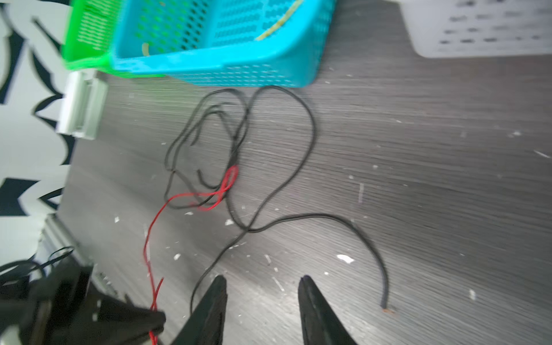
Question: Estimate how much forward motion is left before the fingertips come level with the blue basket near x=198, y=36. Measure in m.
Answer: ~0.281 metres

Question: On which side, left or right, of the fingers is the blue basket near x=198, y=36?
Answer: Left

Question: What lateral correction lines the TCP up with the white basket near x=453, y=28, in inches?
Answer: Right: 4.5 inches

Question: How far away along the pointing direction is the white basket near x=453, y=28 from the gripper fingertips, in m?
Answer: ~0.081 metres

